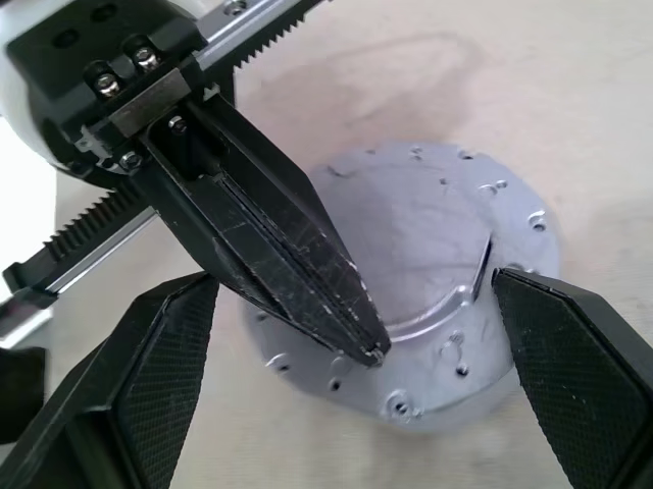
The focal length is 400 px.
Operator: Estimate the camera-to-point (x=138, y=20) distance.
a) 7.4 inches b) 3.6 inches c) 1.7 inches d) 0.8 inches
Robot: b)
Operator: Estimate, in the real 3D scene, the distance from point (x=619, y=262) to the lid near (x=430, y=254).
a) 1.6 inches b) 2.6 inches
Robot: b)
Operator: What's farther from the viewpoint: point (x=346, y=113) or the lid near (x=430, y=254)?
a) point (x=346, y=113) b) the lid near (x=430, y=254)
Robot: a)
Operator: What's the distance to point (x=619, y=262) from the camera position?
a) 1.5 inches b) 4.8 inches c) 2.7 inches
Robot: b)
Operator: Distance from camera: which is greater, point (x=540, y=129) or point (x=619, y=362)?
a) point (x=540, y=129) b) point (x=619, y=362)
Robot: a)
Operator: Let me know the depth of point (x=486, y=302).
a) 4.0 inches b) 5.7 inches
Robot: a)
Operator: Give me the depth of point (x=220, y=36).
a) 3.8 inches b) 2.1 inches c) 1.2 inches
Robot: a)
